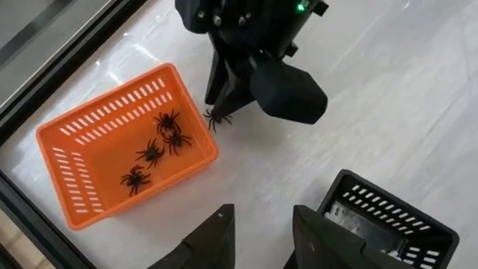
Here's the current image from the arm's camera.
**How far left or right should I steer the arm to line up with the black spider @ [133, 178]?**
127 mm left

**How far left or right should I steer the arm to line up with the black basket @ [397, 230]?**
148 mm right

**How far left or right should I steer the arm to line up with the orange tray @ [91, 141]?**
177 mm left

**Please estimate how far the black spider @ [133, 178] lies ahead of the gripper tips along its pointing axis.**
204 mm

**Find the depth of the black basket @ [397, 230].**
290 mm

**What forward distance along the approach axis separates the fingertips from the orange tray @ [91, 141]?**
224 mm

